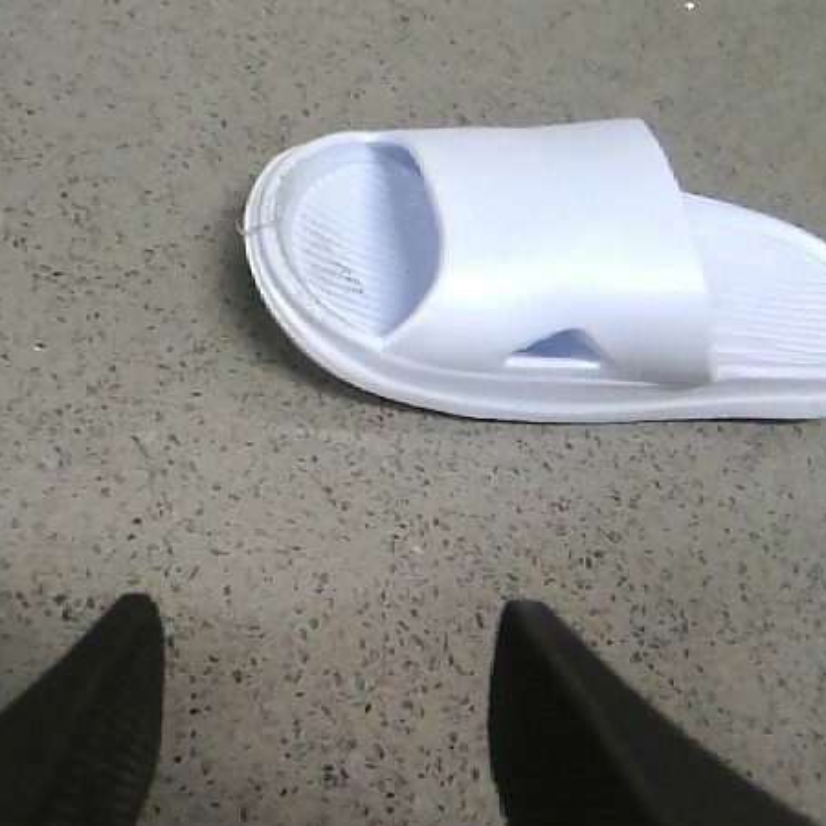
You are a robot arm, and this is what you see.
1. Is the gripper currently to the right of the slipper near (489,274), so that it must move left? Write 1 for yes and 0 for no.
0
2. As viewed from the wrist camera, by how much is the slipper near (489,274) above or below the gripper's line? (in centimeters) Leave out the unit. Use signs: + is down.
-2.0
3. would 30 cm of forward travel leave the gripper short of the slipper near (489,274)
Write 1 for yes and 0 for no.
0
